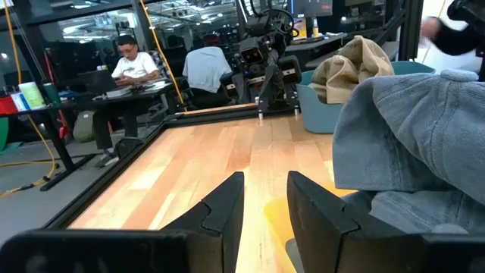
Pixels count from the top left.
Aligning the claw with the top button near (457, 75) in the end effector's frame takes 4.1 inches to the right and 1.7 inches up.
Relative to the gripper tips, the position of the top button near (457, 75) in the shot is higher.
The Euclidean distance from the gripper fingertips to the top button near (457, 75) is 4.6 inches.
